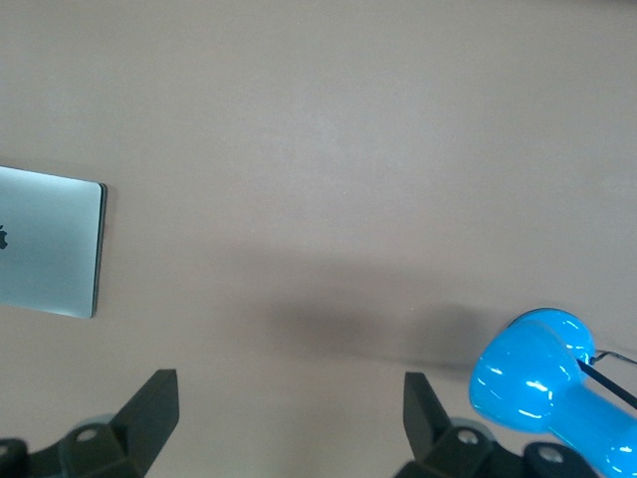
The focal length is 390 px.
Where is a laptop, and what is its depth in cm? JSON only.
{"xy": [52, 214], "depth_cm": 57.7}
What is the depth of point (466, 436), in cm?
10.4
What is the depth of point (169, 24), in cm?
54.5
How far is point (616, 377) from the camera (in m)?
0.584
